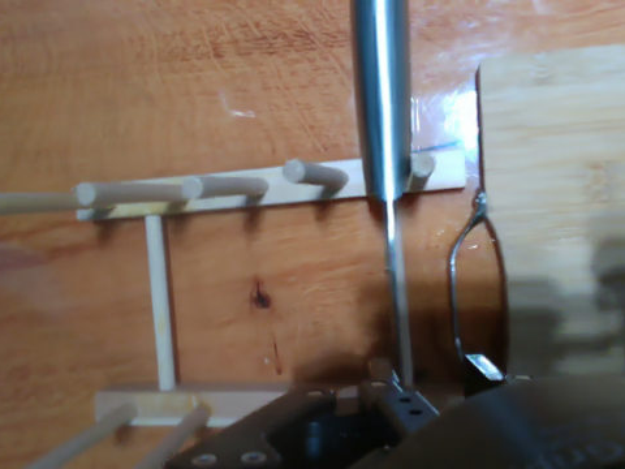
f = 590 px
Question: Which would the camera see as farther away: the point at (621, 266) or the point at (185, 369)?
Answer: the point at (185, 369)

Question: Is the spot at (378, 106) less than 400 millimetres out from the lens? Write 1 for yes and 0 for no.
Answer: 1

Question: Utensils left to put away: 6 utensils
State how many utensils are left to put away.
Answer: There are 6 utensils left to put away.

Question: Give me the depth of the point at (129, 113).
Answer: 341 millimetres

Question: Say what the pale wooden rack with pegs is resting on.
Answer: The pale wooden rack is resting on a brown wood-grain surface.

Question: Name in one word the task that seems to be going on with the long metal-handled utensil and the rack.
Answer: Racking

Question: For this image, determine the depth of the point at (563, 177).
Answer: 282 millimetres

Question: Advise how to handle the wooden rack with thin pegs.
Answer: Hold the rack by its flat rails and avoid pushing sideways on the thin pegs so they don't snap.

